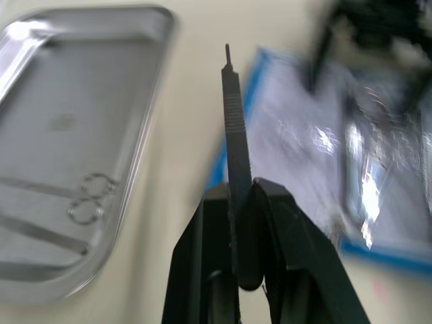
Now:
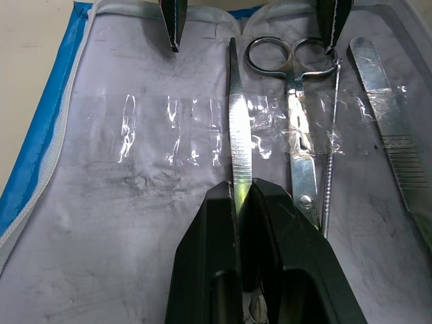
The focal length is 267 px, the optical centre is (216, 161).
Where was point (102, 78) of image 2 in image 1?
[277, 99]
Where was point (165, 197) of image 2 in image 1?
[303, 168]
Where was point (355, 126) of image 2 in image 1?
[417, 166]
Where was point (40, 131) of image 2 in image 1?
hidden
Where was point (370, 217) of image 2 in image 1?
[410, 212]
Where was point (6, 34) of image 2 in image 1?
[218, 56]
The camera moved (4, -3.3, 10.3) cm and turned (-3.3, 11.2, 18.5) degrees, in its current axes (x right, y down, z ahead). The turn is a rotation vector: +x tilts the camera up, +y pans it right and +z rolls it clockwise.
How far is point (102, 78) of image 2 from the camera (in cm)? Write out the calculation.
Match in image 1: (277, 99)
Lens distortion: small
With the camera's turn undone = (277, 99) rotated by (3.3, -11.2, -18.5) degrees = (200, 76)
Shift in x = 200 - 102 = 98 px
Pixels from centre = 200 - 216 = -16 px
Depth = (focal length * move right - pixels from centre * move ahead) / shift = (267 * 4 - (-16) * 10.3) / 98 = (1068 - (-164.8)) / 98 = 1232.8 / 98 = 12.6 cm
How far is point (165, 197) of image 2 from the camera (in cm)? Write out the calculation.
Match in image 1: (303, 168)
Lens distortion: small
With the camera's turn undone = (303, 168) rotated by (3.3, -11.2, -18.5) degrees = (244, 134)
Shift in x = 244 - 165 = 79 px
Pixels from centre = 244 - 216 = 28 px
Depth = (focal length * move right - pixels from centre * move ahead) / shift = (267 * 4 - 28 * 10.3) / 79 = (1068 - 288.4) / 79 = 779.6 / 79 = 9.9 cm
